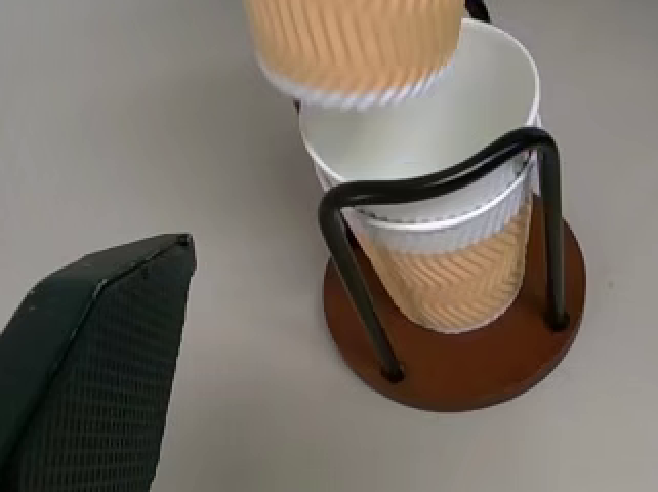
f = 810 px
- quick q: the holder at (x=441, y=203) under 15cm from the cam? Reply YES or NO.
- NO
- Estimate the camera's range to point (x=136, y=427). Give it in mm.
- 86mm
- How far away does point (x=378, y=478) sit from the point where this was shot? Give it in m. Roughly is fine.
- 0.29m
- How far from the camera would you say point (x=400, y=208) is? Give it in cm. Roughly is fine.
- 23cm
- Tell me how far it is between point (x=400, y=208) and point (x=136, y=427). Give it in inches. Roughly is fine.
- 6in
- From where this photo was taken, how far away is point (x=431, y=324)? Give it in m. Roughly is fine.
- 0.30m
